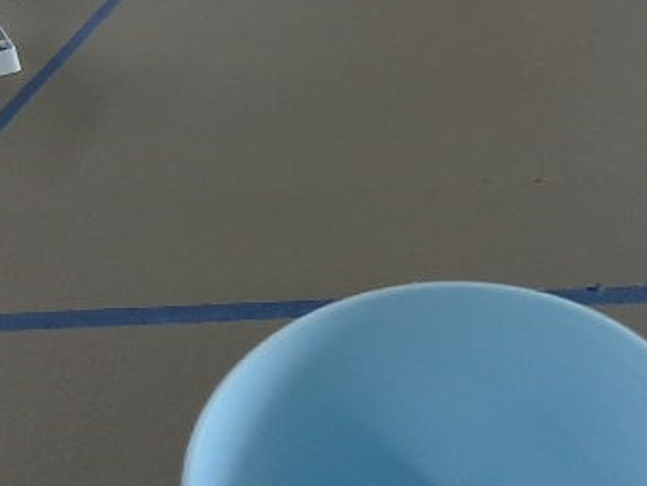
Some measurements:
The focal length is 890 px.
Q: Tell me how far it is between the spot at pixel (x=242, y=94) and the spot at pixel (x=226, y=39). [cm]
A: Best guess: 9.0 cm.
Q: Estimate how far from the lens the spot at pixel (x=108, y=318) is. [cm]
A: Around 31.2 cm.
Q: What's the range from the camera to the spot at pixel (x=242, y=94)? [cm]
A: I'd estimate 46.9 cm.
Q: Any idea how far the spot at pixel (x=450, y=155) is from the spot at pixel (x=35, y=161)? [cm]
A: My estimate is 18.9 cm.
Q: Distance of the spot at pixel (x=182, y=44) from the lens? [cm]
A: 54.3 cm, roughly.
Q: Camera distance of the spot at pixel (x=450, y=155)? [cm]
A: Maybe 39.0 cm.
